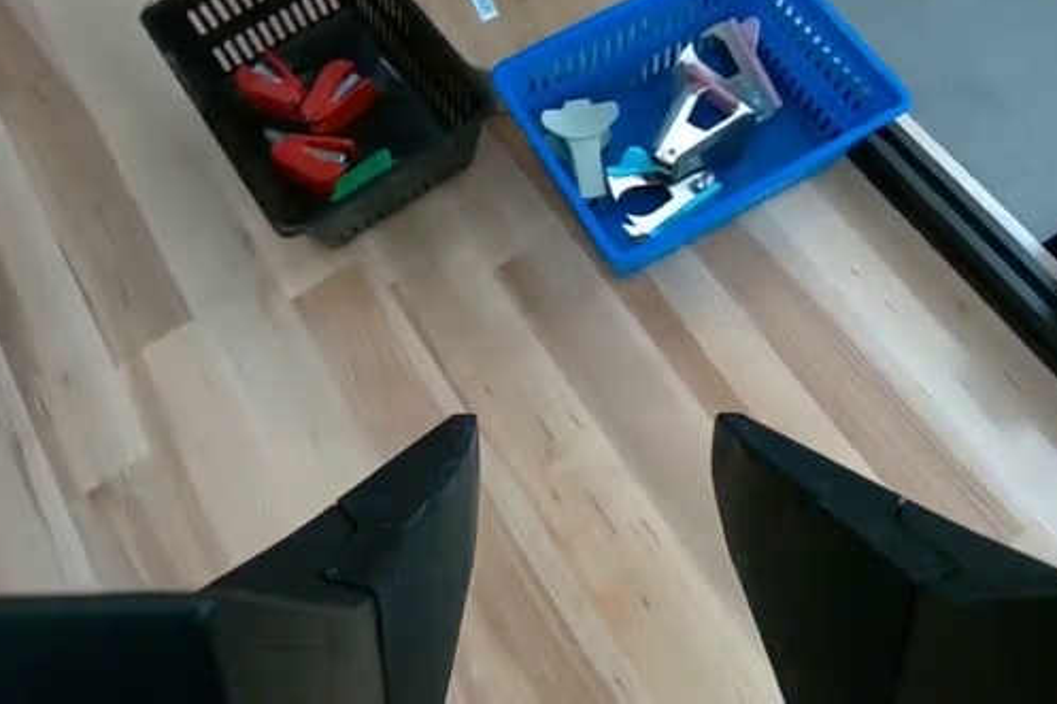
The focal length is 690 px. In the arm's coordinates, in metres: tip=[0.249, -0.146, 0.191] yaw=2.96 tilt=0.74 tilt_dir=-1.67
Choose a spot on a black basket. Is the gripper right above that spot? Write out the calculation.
Black basket: at (322, 9)
Where the gripper would land: (599, 539)
Gap right in the image ~ -0.145 m
Gap up in the image ~ 0.275 m
Image right, in the arm's axes = (cos(yaw), sin(yaw)) = (cos(2.96), sin(2.96)) = (-0.984, 0.181)
Image up, in the arm's axes = (-sin(yaw), cos(yaw)) = (-0.181, -0.984)
Move = gap right * image right + gap up * image up = -0.145 * (-0.984, 0.181) + 0.275 * (-0.181, -0.984) = (0.093, -0.297) m
Target = tip + move = (0.249, -0.146) + (0.093, -0.297) = (0.342, -0.443) m
Distance to move = sqrt(0.093**2 + (-0.297)**2) = 0.311 m
Lined up (within 0.02 m)? 0.311 >= 0.02, so no
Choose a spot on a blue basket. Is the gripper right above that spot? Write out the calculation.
Blue basket: at (605, 62)
Where the gripper would land: (599, 539)
Gap right in the image ~ 0.008 m
Gap up in the image ~ 0.221 m
Image right, in the arm's axes = (cos(yaw), sin(yaw)) = (cos(2.96), sin(2.96)) = (-0.984, 0.181)
Image up, in the arm's axes = (-sin(yaw), cos(yaw)) = (-0.181, -0.984)
Move = gap right * image right + gap up * image up = 0.008 * (-0.984, 0.181) + 0.221 * (-0.181, -0.984) = (-0.048, -0.216) m
Target = tip + move = (0.249, -0.146) + (-0.048, -0.216) = (0.201, -0.362) m
Distance to move = sqrt((-0.048)**2 + (-0.216)**2) = 0.221 m
Lined up (within 0.02 m)? 0.221 >= 0.02, so no
